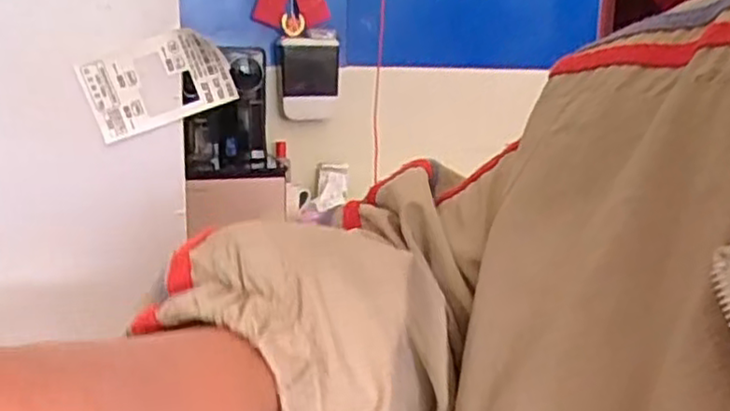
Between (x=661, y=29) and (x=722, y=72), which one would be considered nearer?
(x=722, y=72)

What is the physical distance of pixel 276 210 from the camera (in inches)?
75.25

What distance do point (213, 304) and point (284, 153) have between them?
180.2cm

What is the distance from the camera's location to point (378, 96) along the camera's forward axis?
6.537 feet

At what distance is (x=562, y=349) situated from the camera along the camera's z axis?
0.25 m

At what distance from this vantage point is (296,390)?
0.665ft

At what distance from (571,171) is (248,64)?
1768 millimetres

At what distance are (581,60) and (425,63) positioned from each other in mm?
2062

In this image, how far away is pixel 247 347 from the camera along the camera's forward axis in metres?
0.20

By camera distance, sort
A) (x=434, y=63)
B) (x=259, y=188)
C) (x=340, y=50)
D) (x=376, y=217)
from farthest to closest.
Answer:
(x=434, y=63), (x=340, y=50), (x=259, y=188), (x=376, y=217)

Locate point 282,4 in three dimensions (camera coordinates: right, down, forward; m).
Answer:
(-0.231, -0.564, 1.987)

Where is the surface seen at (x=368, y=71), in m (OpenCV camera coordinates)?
(0.010, -0.401, 2.124)

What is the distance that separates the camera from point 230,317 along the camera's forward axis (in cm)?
20.7

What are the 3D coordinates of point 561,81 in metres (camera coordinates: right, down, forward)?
(0.081, -0.051, 0.293)

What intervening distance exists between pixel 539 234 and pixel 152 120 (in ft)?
0.73

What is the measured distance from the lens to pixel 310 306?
21.6 cm

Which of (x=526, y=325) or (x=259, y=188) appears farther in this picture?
(x=259, y=188)

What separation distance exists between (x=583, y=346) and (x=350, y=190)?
1.90 meters

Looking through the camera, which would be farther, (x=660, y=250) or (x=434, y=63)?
(x=434, y=63)

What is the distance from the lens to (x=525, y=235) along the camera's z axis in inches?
11.01

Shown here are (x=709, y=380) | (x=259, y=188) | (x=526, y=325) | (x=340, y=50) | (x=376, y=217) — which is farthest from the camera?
(x=340, y=50)

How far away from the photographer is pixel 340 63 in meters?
2.09

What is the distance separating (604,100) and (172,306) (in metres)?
0.17
